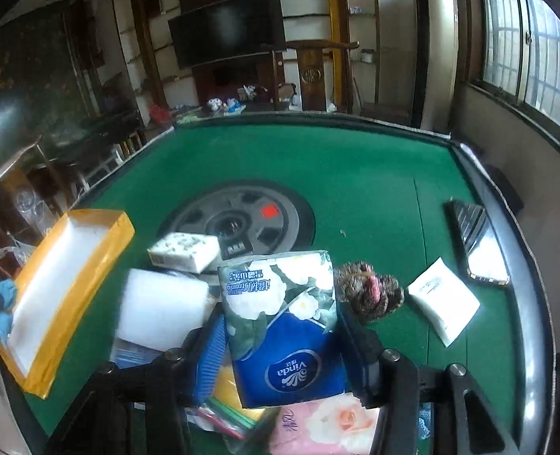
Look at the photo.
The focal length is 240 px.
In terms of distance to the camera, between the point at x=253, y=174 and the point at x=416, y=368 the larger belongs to the point at x=253, y=174.
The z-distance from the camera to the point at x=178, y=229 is 34.2 cm.
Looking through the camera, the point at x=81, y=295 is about 23.8 cm away.
